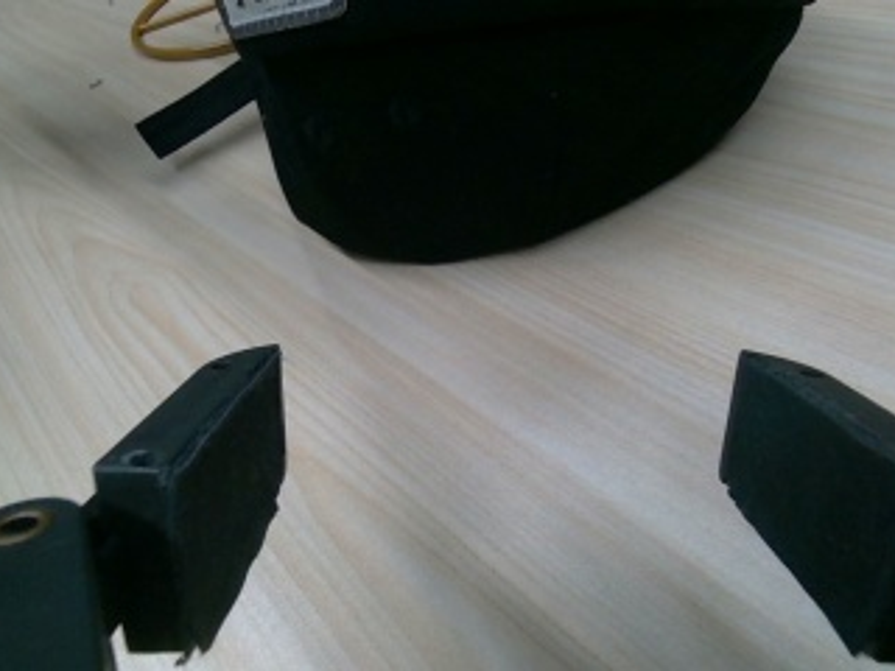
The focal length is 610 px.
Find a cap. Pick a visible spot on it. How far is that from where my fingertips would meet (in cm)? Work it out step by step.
Where the fingertips would meet: at (491, 370), depth ≈ 11.2 cm
Cap: at (521, 113), depth ≈ 15.8 cm
Forward = object depth - fingertip depth = 15.8 - 11.2 = 4.6 cm
Right of the fingertips ≈ 1.1 cm
Down from the fingertips ≈ -6.4 cm
Total distance = √(forward² + right² + down²) = √(4.6² + 1.1² + (-6.4)²) = 8.0 cm
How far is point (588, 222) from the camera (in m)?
0.184
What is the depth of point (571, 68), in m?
0.154
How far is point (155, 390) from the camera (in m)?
0.184
